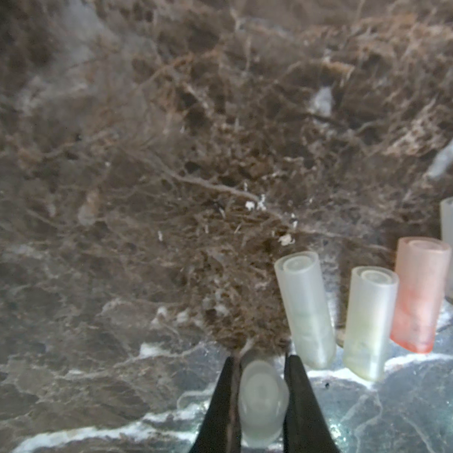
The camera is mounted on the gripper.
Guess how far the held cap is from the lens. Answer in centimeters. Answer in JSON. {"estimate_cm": 7.0}
